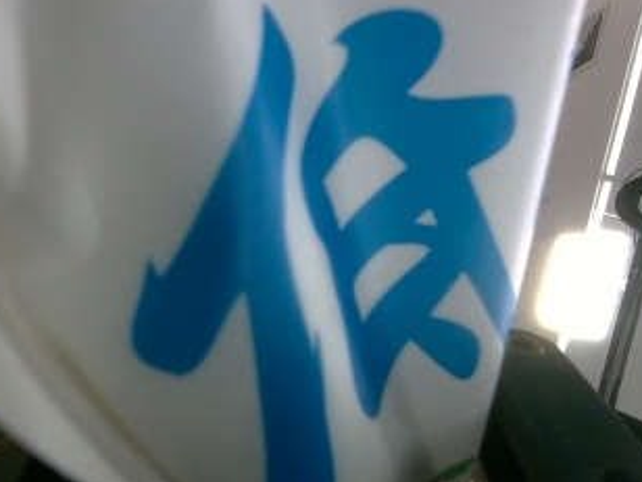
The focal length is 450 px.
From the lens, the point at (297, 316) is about 6 cm away.
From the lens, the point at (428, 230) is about 6 cm away.
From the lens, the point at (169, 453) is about 6 cm away.
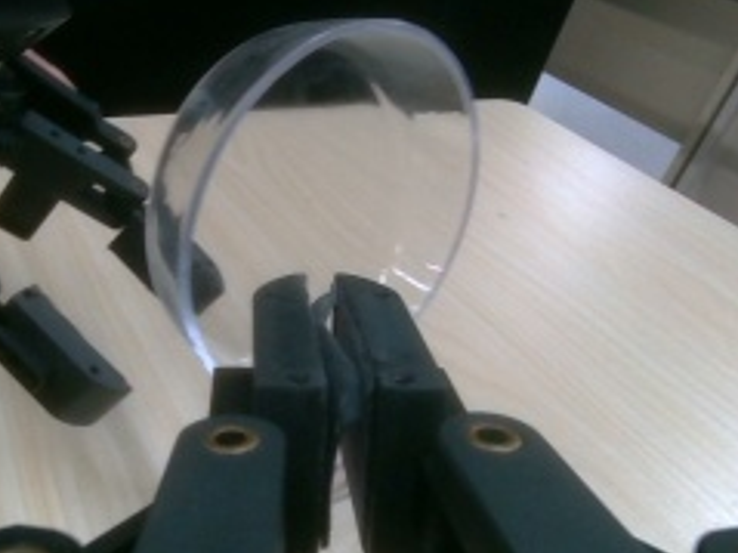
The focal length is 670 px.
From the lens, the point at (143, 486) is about 24 cm away.
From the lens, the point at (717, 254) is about 52 cm away.
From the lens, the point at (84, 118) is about 22 cm away.
